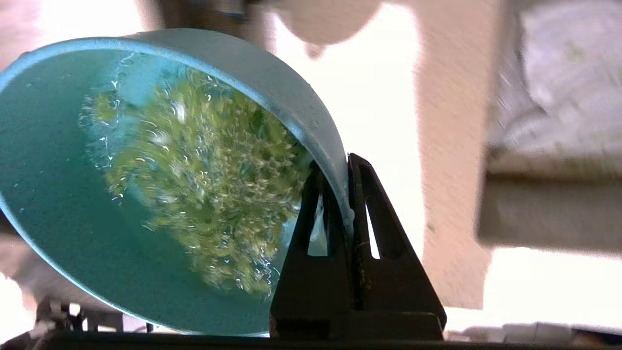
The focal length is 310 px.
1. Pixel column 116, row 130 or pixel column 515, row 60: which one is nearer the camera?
pixel column 116, row 130
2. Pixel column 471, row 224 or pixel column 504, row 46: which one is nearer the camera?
pixel column 504, row 46
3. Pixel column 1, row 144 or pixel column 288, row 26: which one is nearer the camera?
pixel column 1, row 144
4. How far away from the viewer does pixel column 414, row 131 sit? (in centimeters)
34.2
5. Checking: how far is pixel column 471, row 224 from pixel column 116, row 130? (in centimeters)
35.9
